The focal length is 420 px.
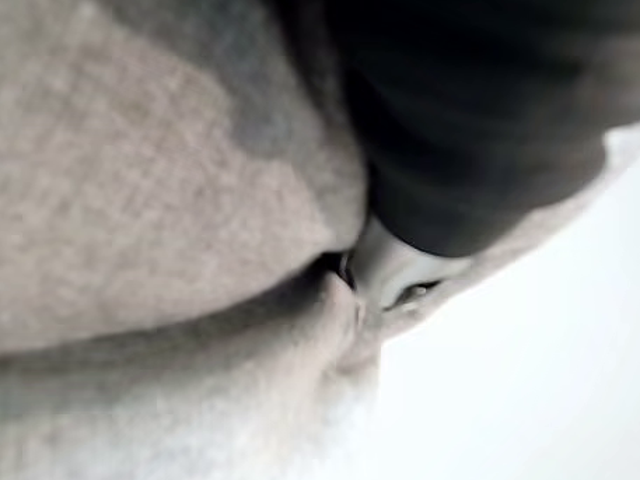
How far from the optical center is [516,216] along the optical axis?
0.230 ft

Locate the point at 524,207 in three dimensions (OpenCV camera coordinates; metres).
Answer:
(0.033, -0.005, 0.069)

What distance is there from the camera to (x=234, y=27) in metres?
0.06

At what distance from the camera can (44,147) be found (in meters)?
0.05

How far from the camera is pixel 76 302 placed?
0.07 m

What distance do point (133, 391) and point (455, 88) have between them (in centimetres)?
6.9

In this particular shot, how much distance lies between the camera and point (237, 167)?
6.6 cm

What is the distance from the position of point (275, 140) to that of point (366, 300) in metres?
0.04

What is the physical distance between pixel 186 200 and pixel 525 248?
0.198 ft

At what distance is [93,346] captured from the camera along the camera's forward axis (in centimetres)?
7.1

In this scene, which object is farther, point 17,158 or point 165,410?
point 165,410

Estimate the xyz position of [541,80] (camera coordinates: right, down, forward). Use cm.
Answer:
(2.7, -2.0, 5.2)

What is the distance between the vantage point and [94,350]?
0.232 feet

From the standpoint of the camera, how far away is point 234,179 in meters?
0.07

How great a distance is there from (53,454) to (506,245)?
0.08 meters

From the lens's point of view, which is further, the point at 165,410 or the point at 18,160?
the point at 165,410

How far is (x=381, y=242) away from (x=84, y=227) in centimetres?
4.9

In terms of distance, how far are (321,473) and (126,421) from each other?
5.4 centimetres

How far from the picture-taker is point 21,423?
63mm

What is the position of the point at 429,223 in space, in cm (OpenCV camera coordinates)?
(1.8, -0.3, 7.2)
